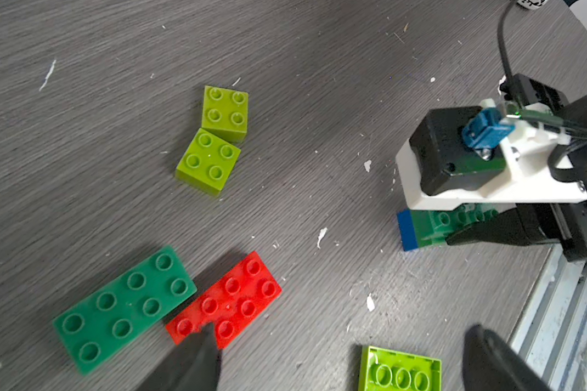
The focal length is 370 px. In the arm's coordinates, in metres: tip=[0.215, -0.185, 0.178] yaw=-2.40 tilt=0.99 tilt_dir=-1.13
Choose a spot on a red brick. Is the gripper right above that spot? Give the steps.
Red brick: at (228, 301)
Where the gripper would land: (231, 344)
Offset right in the picture ≈ -0.005 m
Offset up in the picture ≈ 0.022 m
Picture right, in the arm's axes = (cos(yaw), sin(yaw)) = (cos(-2.40), sin(-2.40)) = (-0.737, -0.675)
Picture up, in the arm's axes = (-sin(yaw), cos(yaw)) = (0.675, -0.737)
Move = offset right × picture right + offset up × picture up = -0.005 × (-0.737, -0.675) + 0.022 × (0.675, -0.737) = (0.019, -0.013) m
Goal = tip + move = (0.215, -0.185) + (0.019, -0.013) = (0.234, -0.198) m
Length of the move = √(0.019² + (-0.013)²) = 0.023 m
Lined up (within 0.02 m)? 0.023 ≥ 0.02, so no
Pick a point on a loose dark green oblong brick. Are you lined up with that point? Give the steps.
Loose dark green oblong brick: at (124, 310)
Where the gripper would land: (231, 344)
Offset right in the picture ≈ -0.060 m
Offset up in the picture ≈ 0.016 m
Picture right, in the arm's axes = (cos(yaw), sin(yaw)) = (cos(-2.40), sin(-2.40)) = (-0.737, -0.675)
Picture up, in the arm's axes = (-sin(yaw), cos(yaw)) = (0.675, -0.737)
Move = offset right × picture right + offset up × picture up = -0.060 × (-0.737, -0.675) + 0.016 × (0.675, -0.737) = (0.055, 0.029) m
Goal = tip + move = (0.215, -0.185) + (0.055, 0.029) = (0.270, -0.156) m
Length of the move = √(0.055² + 0.029²) = 0.062 m
Lined up (within 0.02 m)? 0.062 ≥ 0.02, so no
